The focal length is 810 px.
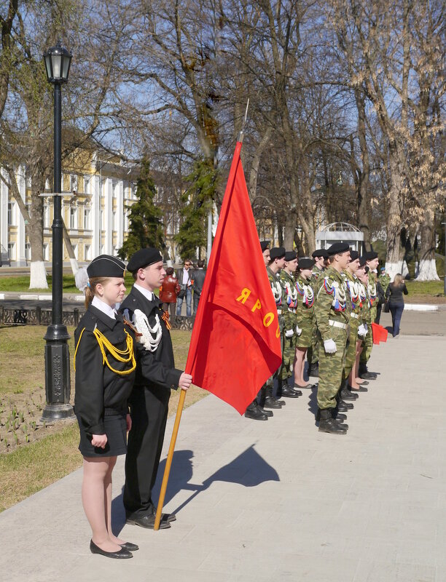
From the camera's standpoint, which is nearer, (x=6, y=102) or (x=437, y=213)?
(x=6, y=102)

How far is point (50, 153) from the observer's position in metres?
31.1

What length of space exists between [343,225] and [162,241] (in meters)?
19.3

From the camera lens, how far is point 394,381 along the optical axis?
12055 millimetres

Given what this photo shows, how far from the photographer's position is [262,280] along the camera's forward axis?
5.67 metres

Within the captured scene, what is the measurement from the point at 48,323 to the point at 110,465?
1559cm

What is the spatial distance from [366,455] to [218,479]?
1633 mm

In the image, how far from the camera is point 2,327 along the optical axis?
65.2 feet

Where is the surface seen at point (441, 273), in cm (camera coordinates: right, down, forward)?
(1377, -108, 5081)

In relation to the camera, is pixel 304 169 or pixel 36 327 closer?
pixel 36 327

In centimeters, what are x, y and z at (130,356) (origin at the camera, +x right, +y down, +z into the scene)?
(-55, 39, 482)

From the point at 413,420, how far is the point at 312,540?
430 cm

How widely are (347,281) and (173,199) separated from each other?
155 ft

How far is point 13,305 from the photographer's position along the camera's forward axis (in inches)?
1026

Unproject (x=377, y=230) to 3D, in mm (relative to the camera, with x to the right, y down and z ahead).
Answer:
(12420, -4845, 65125)

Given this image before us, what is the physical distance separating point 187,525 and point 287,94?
2563 centimetres

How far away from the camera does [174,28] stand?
1096 inches

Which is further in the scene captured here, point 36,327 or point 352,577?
point 36,327

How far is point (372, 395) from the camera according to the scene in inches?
429

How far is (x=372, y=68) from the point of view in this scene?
92.5 ft

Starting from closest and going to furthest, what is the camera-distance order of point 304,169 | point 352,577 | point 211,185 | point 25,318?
1. point 352,577
2. point 25,318
3. point 211,185
4. point 304,169

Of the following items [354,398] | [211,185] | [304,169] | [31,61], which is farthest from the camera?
[304,169]

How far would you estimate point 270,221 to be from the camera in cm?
6538
